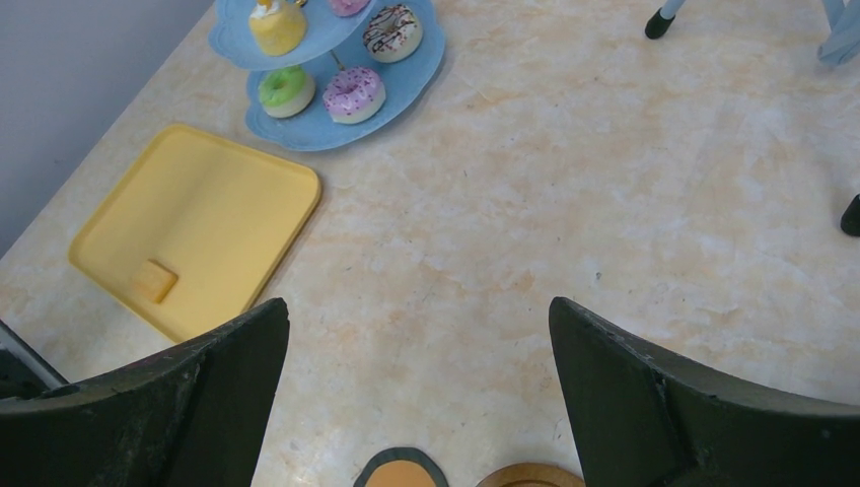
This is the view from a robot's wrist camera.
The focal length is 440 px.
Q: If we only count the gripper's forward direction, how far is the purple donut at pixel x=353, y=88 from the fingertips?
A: 14.0 inches
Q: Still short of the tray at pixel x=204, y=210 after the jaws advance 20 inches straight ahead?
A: No
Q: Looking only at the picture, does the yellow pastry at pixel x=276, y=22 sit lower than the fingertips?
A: No
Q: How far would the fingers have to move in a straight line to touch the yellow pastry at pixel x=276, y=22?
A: 15.0 inches
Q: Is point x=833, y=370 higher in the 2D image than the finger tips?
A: No
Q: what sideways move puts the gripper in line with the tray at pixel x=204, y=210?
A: Left by 10.2 inches
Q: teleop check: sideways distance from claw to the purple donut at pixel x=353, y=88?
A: Left by 3.1 inches
